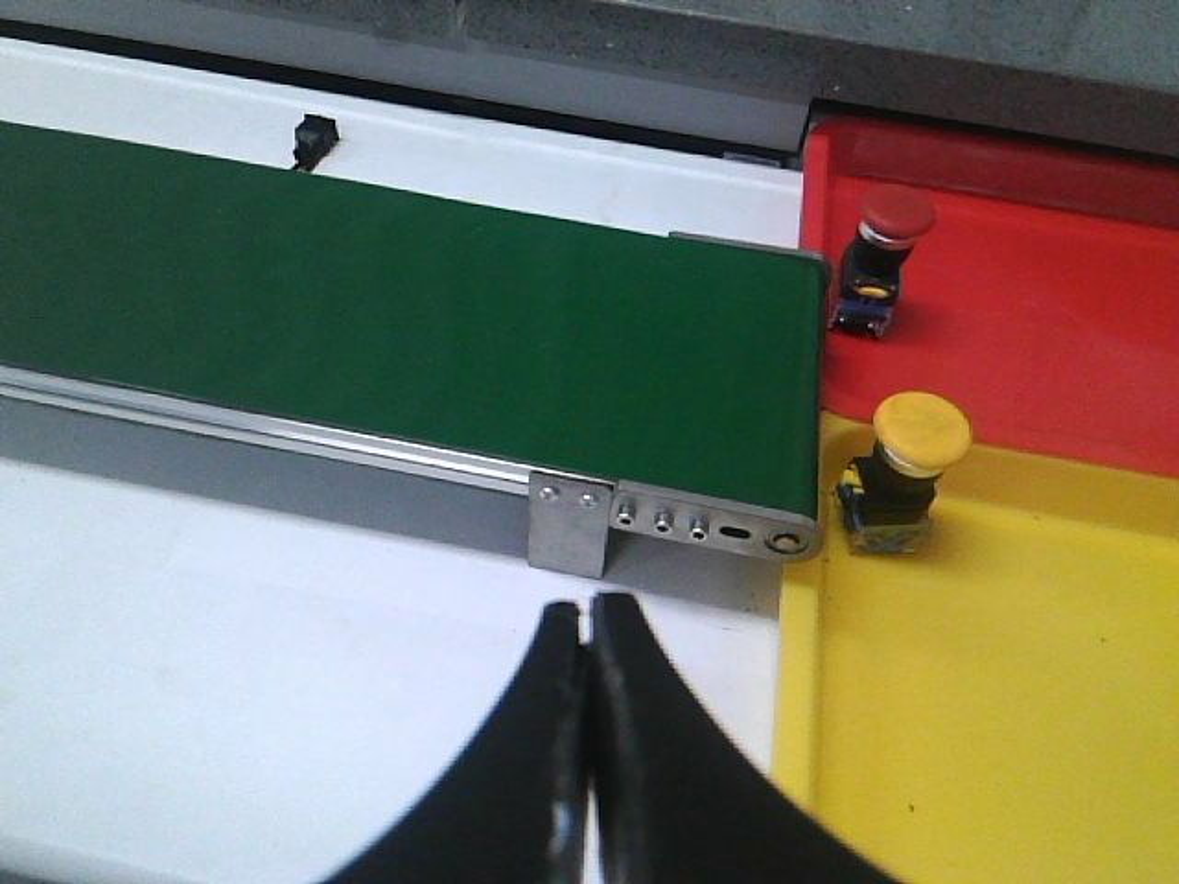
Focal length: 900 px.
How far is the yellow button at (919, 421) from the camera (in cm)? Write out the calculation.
Real size ≈ 3.5 cm
Edge pixels: (905, 393), (943, 469)
Size in pixels = √((943 - 905)² + (469 - 393)²) = 85 px
Depth = focal length · real size / size in pixels = 900 · 3.5 / 85 = 37.1 cm
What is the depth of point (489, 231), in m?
0.436
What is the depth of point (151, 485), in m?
0.418
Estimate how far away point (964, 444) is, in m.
0.357
